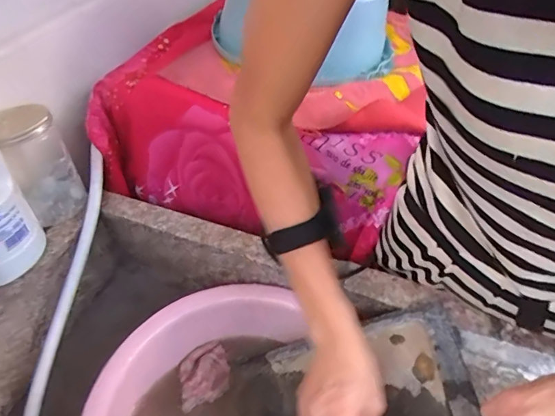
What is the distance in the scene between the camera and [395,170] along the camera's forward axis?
21.97 inches

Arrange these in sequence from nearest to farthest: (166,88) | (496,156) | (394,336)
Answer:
(496,156) → (394,336) → (166,88)

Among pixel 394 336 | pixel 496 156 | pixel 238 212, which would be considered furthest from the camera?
pixel 238 212

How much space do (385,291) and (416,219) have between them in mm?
92

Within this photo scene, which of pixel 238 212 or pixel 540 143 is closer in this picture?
pixel 540 143

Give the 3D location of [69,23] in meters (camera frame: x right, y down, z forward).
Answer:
(-0.318, -0.282, 0.626)

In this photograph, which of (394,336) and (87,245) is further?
(87,245)

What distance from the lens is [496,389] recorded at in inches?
18.14

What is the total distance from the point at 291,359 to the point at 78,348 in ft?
1.022

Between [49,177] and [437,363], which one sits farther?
[49,177]

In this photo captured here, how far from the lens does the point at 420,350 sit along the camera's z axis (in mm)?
453

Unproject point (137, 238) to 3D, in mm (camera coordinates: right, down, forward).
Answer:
(-216, 46, 642)

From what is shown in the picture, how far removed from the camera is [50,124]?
1.719 feet

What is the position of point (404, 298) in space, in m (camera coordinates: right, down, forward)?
(0.142, 0.103, 0.502)

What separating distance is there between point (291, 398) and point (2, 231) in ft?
1.258

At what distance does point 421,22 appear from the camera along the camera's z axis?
251mm

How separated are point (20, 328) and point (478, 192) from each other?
21.68 inches

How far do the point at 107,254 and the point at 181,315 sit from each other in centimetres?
20.3

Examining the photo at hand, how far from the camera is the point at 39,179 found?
57.6 cm

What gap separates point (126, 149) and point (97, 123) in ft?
0.221

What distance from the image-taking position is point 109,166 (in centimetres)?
65.0

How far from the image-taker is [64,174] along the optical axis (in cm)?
56.4

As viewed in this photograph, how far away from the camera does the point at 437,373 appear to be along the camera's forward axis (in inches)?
16.94
